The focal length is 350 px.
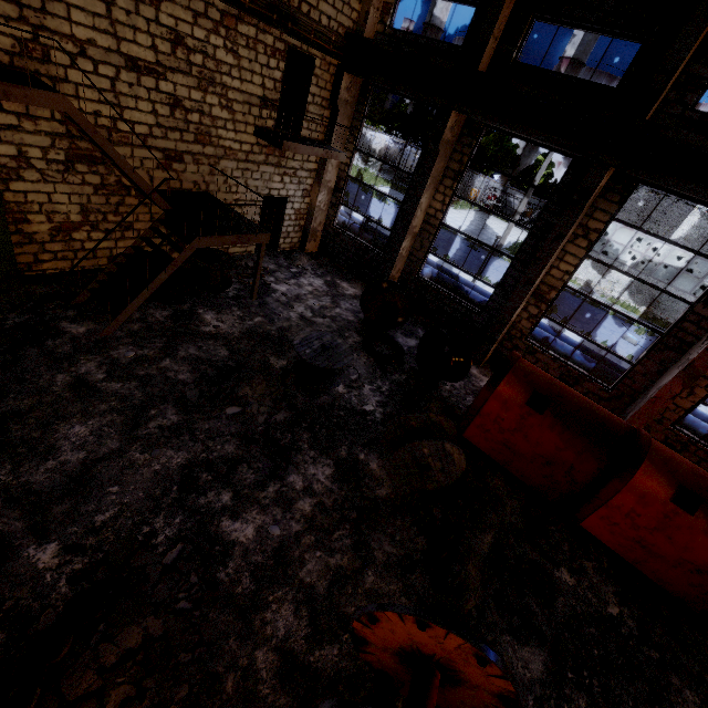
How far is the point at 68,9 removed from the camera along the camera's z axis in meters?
6.86

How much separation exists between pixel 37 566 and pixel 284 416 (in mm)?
4316

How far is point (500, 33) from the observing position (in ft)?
32.1

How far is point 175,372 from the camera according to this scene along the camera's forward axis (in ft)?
25.4

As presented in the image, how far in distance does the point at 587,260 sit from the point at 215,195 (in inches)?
1192

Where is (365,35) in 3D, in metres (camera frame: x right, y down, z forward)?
(0.38, -10.47, 11.65)

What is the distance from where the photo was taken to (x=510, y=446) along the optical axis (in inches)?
324

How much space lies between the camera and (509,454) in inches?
327

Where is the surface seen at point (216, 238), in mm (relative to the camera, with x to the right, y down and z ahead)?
(-3389, -2845, 8711)

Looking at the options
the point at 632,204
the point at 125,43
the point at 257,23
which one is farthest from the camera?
the point at 632,204

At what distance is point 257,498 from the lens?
19.9 feet

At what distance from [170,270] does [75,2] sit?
519cm

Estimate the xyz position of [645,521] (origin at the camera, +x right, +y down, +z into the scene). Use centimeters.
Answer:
(574, 330, 696)

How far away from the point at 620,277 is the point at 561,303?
9541 millimetres

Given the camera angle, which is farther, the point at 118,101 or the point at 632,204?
the point at 632,204

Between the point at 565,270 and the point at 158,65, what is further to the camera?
the point at 565,270

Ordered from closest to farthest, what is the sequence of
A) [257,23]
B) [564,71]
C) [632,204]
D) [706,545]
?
[706,545]
[257,23]
[632,204]
[564,71]

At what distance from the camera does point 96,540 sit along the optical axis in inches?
193

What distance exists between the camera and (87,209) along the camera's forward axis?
897cm

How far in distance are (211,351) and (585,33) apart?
107081 millimetres

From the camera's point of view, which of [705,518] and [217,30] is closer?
[705,518]

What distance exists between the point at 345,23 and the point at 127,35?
22.7 feet

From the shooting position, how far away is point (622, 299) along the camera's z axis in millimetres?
28938
